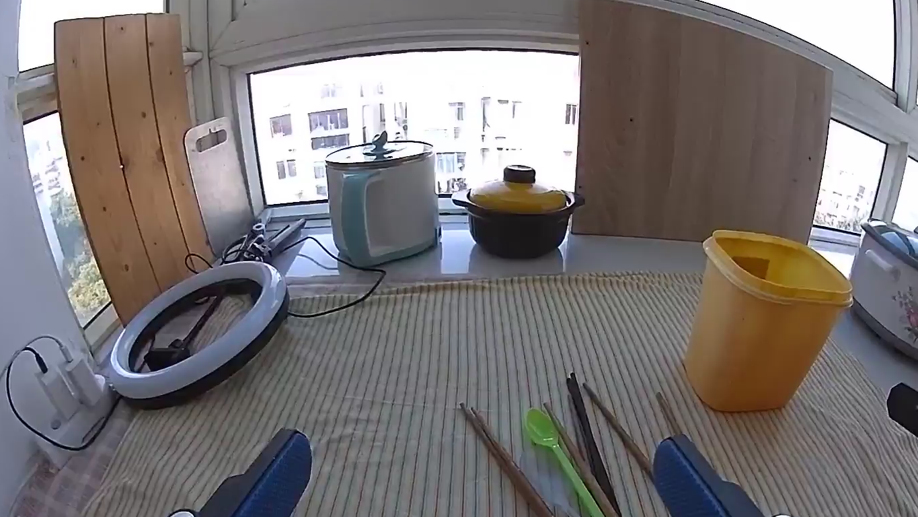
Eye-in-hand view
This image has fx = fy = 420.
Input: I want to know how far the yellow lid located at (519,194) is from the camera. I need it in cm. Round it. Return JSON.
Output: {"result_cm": 57}
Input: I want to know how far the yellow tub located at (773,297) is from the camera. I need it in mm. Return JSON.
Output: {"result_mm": 253}
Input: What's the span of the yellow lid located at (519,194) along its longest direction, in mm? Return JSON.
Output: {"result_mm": 122}
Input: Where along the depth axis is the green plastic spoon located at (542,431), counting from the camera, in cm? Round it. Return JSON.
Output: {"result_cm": 32}
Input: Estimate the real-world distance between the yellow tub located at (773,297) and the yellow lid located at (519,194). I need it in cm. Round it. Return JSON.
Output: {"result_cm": 39}
